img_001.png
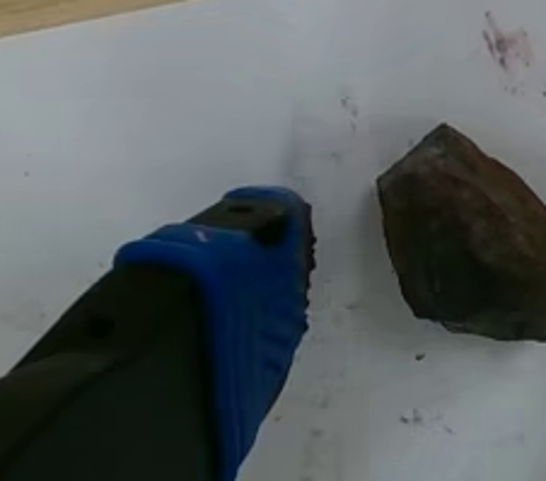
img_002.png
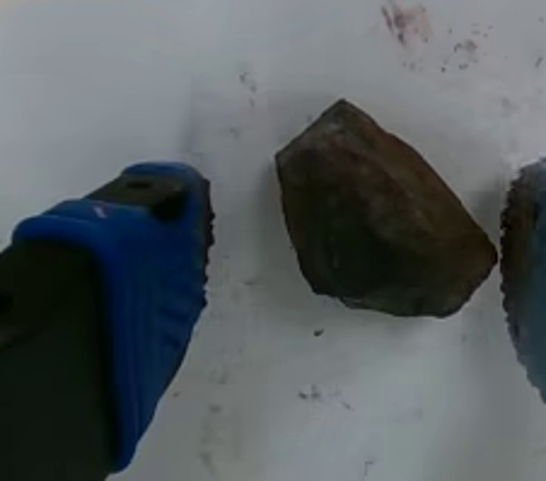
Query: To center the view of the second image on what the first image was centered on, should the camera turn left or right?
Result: Left
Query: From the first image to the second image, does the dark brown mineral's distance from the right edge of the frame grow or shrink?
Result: Grow
